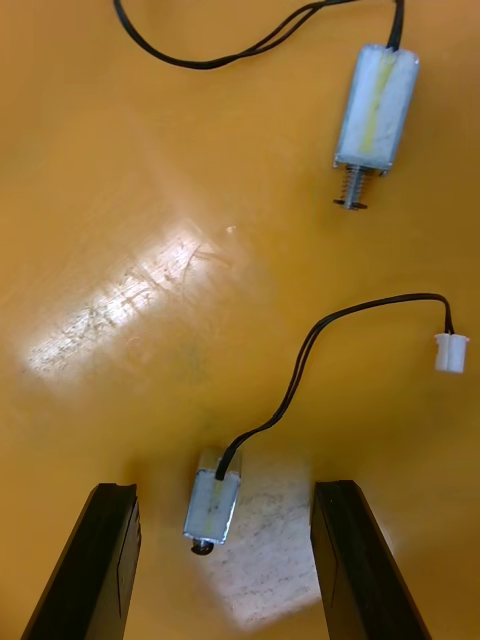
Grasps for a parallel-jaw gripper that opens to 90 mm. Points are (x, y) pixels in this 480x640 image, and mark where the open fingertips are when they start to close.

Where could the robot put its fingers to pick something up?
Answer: [[155, 468], [280, 503]]

